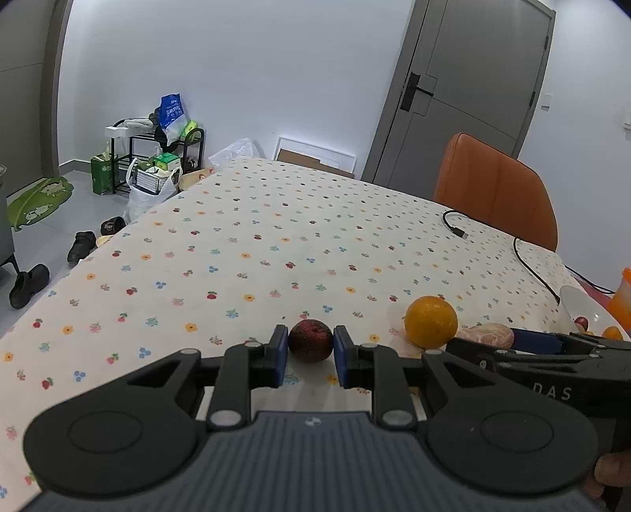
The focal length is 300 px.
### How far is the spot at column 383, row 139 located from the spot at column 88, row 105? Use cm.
My estimate is 219 centimeters.

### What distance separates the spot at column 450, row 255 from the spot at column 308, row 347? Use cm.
Around 26 centimeters, point to point.

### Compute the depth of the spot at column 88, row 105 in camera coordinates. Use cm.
The camera is 152 centimeters from the spot at column 88, row 105.

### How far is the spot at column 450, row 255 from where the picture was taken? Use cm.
33 centimeters from the camera.

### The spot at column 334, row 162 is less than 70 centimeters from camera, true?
Nope

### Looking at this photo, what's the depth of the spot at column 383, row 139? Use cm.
Looks like 151 centimeters.

